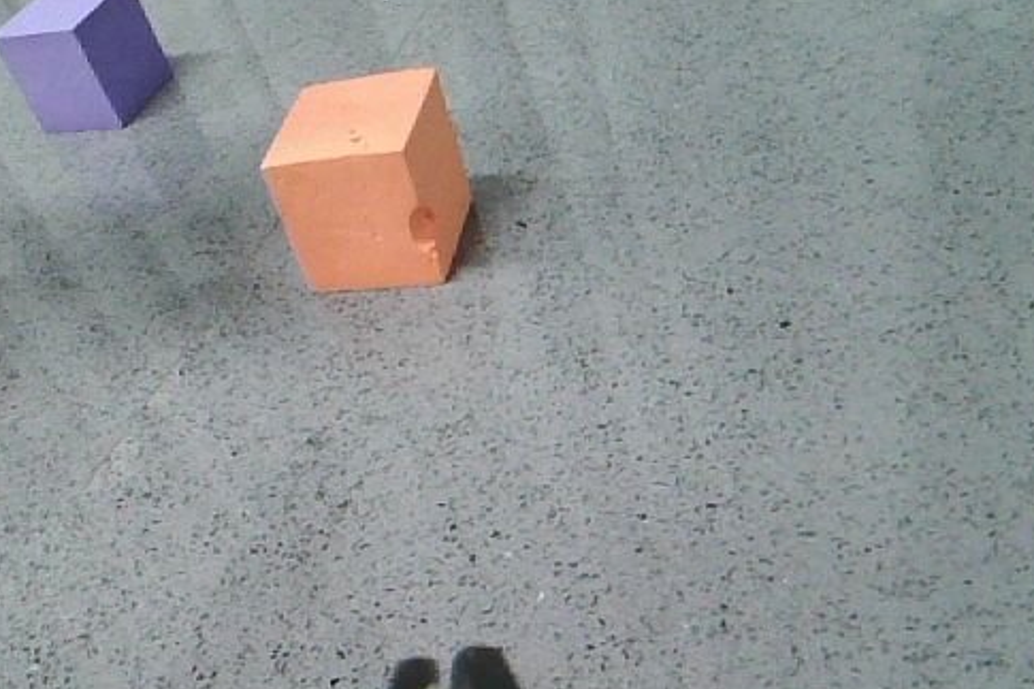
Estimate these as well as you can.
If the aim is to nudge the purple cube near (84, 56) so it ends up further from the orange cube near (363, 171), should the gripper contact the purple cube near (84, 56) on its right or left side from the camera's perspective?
Right.
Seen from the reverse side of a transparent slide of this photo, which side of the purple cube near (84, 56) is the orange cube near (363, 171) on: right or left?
Left.
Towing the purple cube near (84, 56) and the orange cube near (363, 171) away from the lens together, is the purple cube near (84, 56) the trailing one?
No.
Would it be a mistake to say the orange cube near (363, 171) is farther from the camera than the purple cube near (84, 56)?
Yes.
